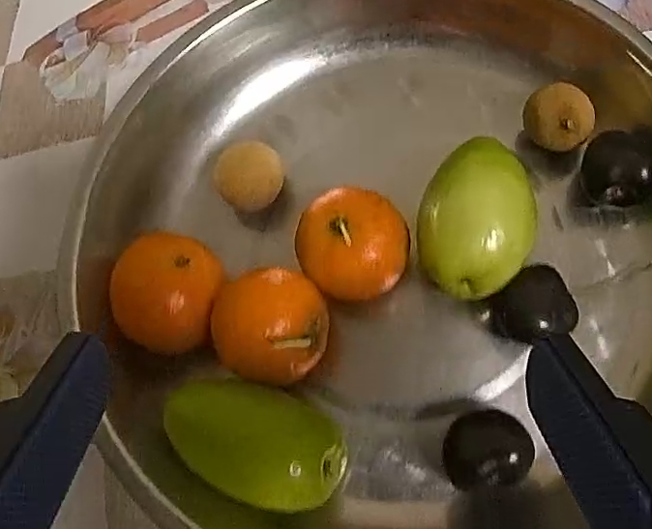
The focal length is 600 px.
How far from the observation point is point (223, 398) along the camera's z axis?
17.1 centimetres

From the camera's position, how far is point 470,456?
0.165 metres

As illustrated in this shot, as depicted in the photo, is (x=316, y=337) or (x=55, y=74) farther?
(x=55, y=74)

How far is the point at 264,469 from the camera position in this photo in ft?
0.530

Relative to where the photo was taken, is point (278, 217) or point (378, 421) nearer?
point (378, 421)

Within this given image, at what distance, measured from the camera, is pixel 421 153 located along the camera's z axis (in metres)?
0.220

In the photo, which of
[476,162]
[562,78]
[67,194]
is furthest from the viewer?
[67,194]

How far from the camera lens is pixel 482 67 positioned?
0.226 m

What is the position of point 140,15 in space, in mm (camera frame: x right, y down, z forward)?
(-93, -122, 268)

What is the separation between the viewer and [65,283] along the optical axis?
0.188m

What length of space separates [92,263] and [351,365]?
0.312 feet

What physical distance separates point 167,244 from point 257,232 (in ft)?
0.131

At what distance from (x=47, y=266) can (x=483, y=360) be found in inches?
6.84

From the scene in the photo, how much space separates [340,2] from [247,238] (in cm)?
10.2

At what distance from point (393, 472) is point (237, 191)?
0.364ft

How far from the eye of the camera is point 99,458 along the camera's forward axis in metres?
0.199

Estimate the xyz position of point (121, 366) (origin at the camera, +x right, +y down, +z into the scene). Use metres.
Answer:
(-0.068, 0.035, 0.189)

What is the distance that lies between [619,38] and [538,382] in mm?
150

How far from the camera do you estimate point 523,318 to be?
0.577 ft

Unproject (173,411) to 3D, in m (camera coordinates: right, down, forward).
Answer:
(-0.046, 0.046, 0.174)

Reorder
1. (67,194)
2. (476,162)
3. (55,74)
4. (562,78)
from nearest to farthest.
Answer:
(476,162) → (562,78) → (67,194) → (55,74)

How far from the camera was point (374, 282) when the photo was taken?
0.184 m
